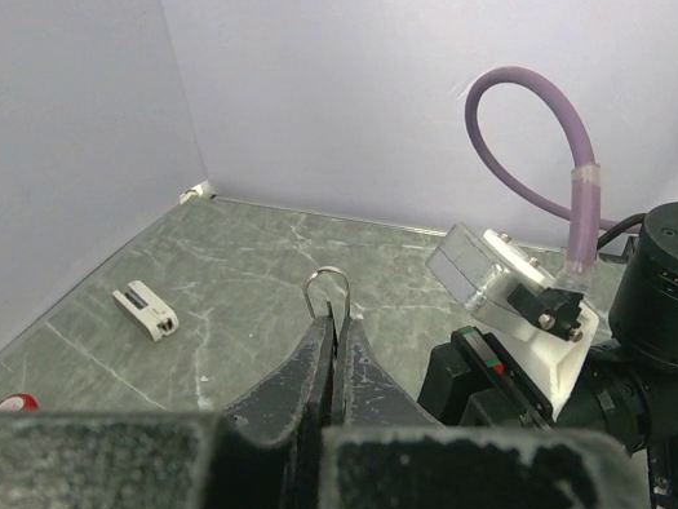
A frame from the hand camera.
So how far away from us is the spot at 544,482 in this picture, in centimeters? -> approximately 3.0 cm
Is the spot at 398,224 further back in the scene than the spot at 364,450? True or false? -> true
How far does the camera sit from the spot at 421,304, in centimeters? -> approximately 62.7 cm
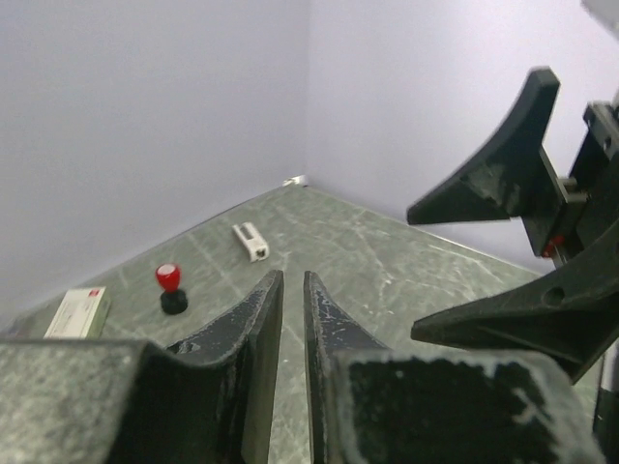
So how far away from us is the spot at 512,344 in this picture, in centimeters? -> approximately 18.6 cm
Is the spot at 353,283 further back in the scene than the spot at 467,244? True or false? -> false
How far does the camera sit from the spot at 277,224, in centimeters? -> approximately 80.6 cm
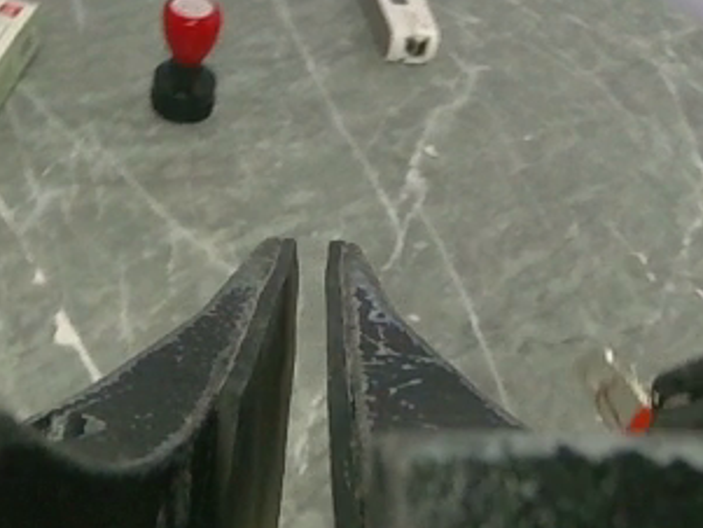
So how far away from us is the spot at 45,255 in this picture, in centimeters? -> approximately 47.3 cm
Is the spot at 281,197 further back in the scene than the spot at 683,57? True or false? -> false
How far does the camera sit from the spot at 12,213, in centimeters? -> approximately 48.5 cm
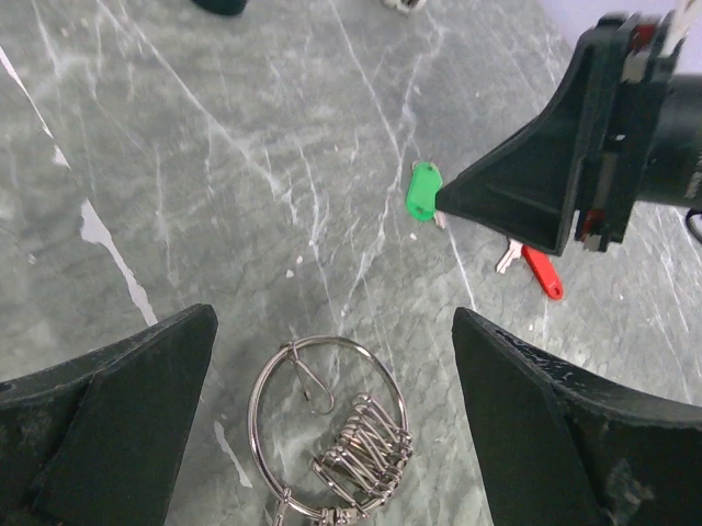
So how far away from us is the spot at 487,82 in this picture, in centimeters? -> approximately 40.6 cm
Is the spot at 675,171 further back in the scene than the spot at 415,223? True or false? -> false
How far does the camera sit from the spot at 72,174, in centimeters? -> approximately 19.1 cm
